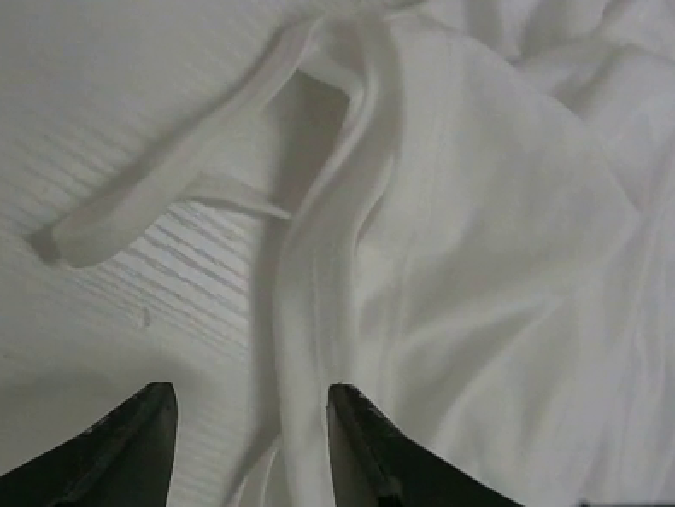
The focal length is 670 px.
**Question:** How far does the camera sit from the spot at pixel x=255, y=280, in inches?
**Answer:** 7.2 in

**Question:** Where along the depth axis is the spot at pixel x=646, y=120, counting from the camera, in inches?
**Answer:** 9.5 in

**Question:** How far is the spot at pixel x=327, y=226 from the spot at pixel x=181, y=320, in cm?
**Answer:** 4.6 cm

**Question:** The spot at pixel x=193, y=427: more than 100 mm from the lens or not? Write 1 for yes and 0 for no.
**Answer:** 1

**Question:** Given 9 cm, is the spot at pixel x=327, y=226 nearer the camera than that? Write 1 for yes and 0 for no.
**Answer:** 0

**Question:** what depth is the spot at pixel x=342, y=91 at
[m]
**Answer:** 0.199 m

